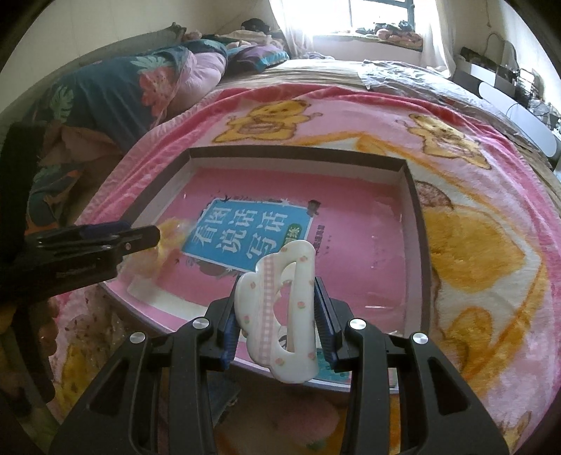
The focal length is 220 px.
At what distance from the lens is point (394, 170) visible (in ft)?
0.709

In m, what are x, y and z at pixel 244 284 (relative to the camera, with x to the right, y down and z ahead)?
(-0.016, 0.026, 0.099)

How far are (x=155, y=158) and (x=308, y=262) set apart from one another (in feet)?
1.368

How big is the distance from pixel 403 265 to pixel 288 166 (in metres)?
0.178

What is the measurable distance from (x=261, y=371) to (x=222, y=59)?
1.159m

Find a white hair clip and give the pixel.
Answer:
(281,308)

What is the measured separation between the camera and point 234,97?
1.614 ft

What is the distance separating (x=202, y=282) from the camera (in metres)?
0.181

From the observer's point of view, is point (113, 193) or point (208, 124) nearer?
point (113, 193)

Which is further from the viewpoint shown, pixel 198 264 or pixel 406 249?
pixel 198 264

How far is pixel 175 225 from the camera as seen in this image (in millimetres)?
220

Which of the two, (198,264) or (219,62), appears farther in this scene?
(219,62)

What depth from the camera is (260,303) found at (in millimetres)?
94

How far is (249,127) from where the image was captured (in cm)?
39.0

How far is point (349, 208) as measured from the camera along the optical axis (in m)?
0.217

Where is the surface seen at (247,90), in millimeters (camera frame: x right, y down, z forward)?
(-92, -408, 528)

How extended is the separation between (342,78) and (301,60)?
0.783 metres

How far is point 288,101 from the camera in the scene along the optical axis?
453 millimetres
